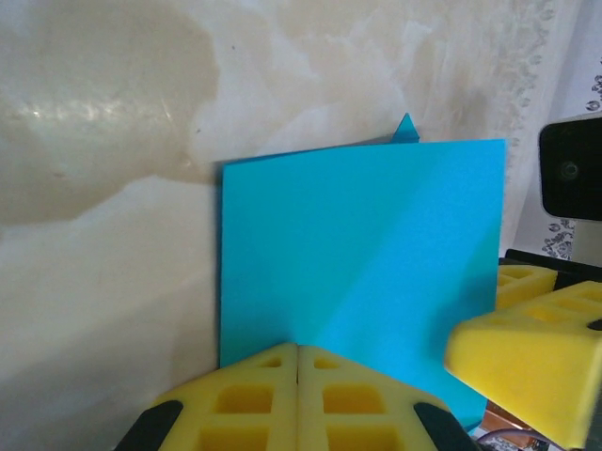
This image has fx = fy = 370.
From the camera, the spot at pixel <416, 216> is more distant than the spot at pixel <287, 378> by 3.2 cm.
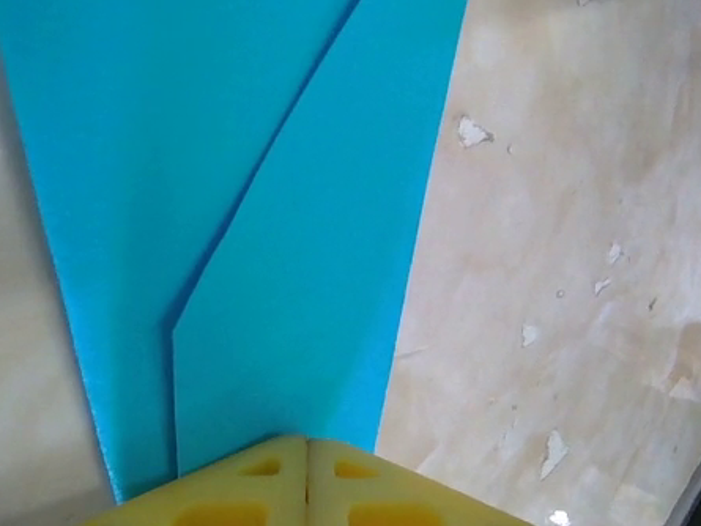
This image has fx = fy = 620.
From the camera, the spot at pixel <654, 460> is more distant than the spot at pixel <393, 255> by 14.5 cm.
